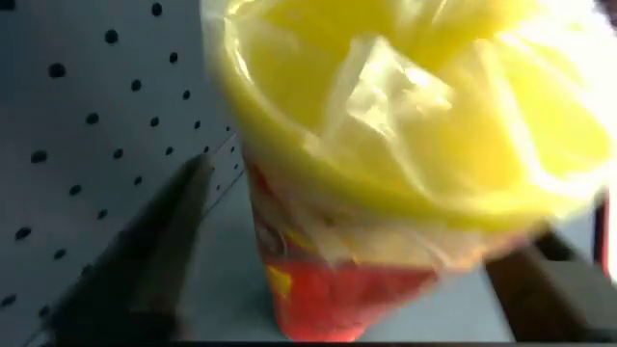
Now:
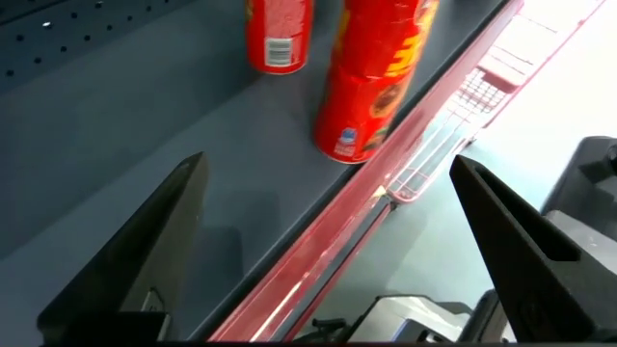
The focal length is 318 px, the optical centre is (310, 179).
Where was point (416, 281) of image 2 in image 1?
out of view
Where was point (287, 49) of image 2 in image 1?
out of view
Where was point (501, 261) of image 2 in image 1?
on the gripper
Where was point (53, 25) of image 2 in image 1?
out of view
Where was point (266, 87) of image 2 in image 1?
out of view
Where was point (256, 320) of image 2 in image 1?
out of view
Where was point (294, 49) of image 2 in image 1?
out of view
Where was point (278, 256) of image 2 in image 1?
out of view
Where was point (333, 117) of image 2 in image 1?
out of view
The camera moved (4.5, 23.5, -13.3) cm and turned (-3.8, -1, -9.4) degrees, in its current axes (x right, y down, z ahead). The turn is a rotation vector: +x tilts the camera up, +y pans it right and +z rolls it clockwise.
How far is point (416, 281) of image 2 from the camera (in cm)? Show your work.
Match in image 1: out of view, so can't triangulate
Estimated depth ≈ 119.7 cm
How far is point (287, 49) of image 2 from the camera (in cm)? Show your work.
Match in image 1: out of view, so can't triangulate
Estimated depth ≈ 31.4 cm
